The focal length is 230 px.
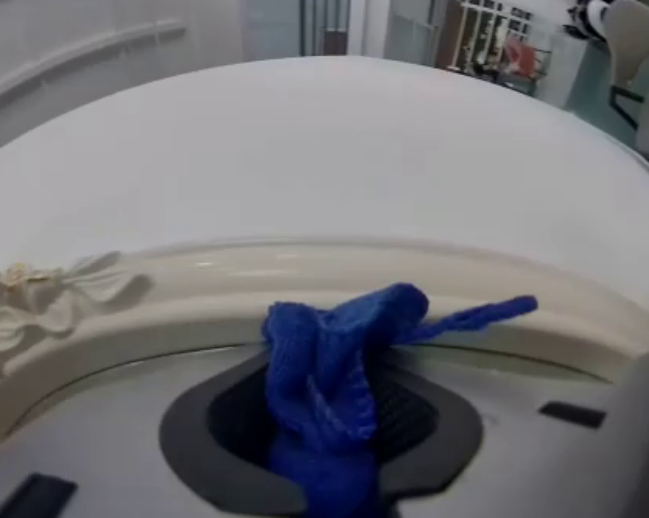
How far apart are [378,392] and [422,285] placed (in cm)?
4.9

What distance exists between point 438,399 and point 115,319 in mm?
128

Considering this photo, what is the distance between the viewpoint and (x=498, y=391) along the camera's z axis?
0.106 metres

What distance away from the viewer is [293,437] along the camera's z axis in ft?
0.234

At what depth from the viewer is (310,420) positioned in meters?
0.072

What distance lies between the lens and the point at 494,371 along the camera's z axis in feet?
0.363

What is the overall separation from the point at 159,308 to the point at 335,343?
77 millimetres

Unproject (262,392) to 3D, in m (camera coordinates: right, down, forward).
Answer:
(-0.021, 0.047, 0.077)

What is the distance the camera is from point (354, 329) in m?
0.084

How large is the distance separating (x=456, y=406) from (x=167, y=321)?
10.9 centimetres

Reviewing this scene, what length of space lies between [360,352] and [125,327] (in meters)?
0.101

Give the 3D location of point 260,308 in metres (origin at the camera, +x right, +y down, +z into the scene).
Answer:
(-0.026, 0.021, 0.096)

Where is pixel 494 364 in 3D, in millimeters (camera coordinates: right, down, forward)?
(91, 60, 111)

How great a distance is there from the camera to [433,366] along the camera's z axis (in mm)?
127

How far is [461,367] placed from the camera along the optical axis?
0.380ft

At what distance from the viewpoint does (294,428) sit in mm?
70

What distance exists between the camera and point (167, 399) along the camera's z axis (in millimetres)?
98
